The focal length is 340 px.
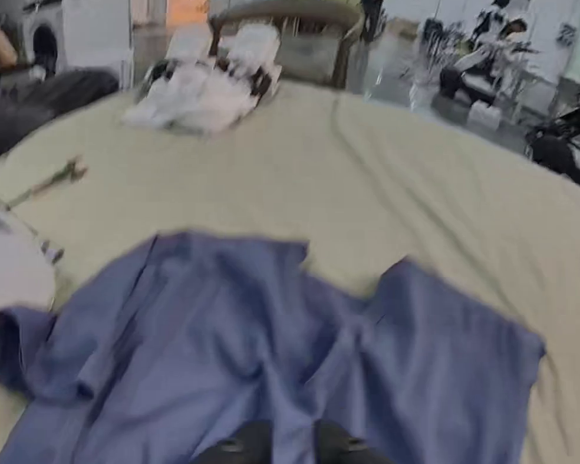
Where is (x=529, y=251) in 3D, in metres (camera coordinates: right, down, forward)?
(0.382, 0.019, 0.445)

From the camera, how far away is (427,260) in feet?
1.26

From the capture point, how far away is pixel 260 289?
11.13 inches

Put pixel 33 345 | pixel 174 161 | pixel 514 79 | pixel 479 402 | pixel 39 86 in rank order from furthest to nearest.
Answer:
1. pixel 514 79
2. pixel 39 86
3. pixel 174 161
4. pixel 479 402
5. pixel 33 345

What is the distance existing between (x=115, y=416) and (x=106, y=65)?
169.8cm

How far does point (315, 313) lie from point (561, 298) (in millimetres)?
379

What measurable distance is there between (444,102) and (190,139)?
3.66 meters

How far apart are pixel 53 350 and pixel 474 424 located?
1.117 feet

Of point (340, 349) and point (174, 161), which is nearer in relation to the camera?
point (340, 349)

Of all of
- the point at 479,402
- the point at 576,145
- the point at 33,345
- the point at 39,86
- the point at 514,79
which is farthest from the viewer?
the point at 514,79

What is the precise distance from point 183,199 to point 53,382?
0.910 ft

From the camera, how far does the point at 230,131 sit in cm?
61.0

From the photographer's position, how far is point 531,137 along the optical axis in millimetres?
2267

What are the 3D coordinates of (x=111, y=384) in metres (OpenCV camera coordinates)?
(-0.130, 0.106, 0.201)

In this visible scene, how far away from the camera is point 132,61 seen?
4.915 ft

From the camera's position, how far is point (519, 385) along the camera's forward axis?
24.4cm

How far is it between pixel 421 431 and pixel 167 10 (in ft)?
26.66

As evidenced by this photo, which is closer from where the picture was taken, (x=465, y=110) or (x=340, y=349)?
(x=340, y=349)

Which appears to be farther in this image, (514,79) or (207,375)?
(514,79)

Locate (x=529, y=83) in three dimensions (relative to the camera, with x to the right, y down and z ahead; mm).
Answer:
(2786, -1870, 3086)

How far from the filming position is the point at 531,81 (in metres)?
3.04

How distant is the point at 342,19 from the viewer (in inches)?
53.42

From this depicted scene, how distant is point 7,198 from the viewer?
1.258 ft
